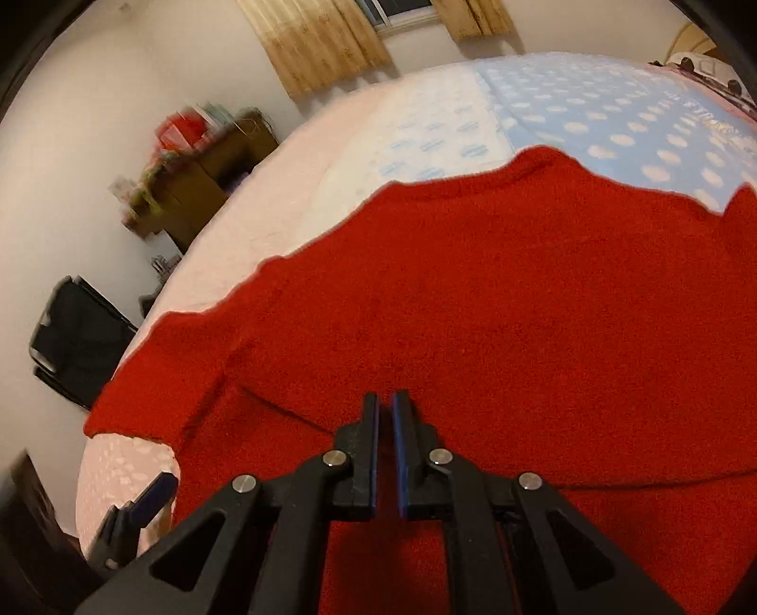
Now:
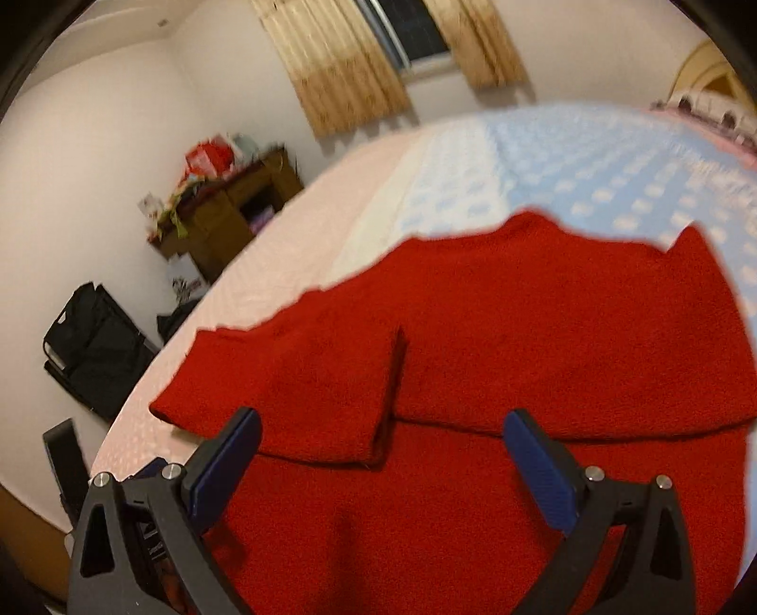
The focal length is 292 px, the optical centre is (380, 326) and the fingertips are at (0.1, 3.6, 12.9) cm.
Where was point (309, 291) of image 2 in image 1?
[270, 262]
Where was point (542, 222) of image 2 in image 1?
[560, 162]
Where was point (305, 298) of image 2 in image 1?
[265, 271]
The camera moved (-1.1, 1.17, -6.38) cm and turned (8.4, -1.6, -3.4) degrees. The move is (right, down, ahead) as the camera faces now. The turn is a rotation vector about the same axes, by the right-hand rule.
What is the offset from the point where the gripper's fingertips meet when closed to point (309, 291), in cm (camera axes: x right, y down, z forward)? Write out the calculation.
In image 1: (270, 262)
Lens distortion: too large to triangulate
Depth by eye ~ 30.5 cm
Right of the camera ~ -7.6 cm
Down from the camera ~ -3.8 cm
Offset = (right, down, depth) - fingertips = (-7.6, -3.8, 30.5) - (0.1, 3.6, 12.9) = (-7.7, -7.4, 17.6) cm
If I closed now, would that point be between the fingertips? no
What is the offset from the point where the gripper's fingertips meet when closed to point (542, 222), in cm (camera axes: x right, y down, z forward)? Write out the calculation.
In image 1: (560, 162)
Lens distortion: too large to triangulate
Depth by eye ~ 22.6 cm
Right of the camera ~ 14.9 cm
Down from the camera ~ -9.6 cm
Offset = (right, down, depth) - fingertips = (14.9, -9.6, 22.6) - (0.1, 3.6, 12.9) = (14.8, -13.2, 9.7) cm
If I closed now, would that point be between the fingertips? no
